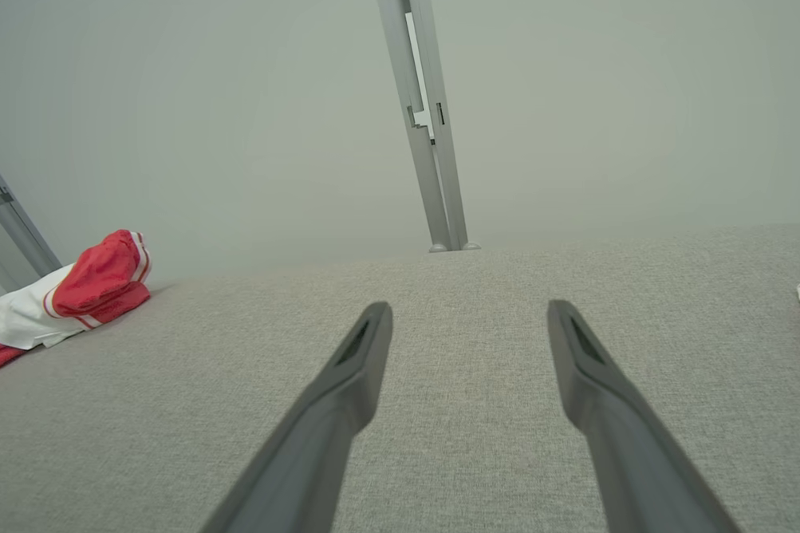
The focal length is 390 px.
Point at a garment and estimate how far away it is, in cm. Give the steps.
Location: (81, 297)
Edge pixels: (32, 284), (63, 339)
Span in pixels = √((63 - 32)² + (339 - 284)²) = 63 px
Actual span ≈ 7.2 cm
Distance = focal length · actual span / span in pixels = 390 · 7.2 / 63 = 44.6 cm
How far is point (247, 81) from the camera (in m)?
0.68
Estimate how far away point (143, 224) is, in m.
0.86
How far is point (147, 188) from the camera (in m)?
0.82
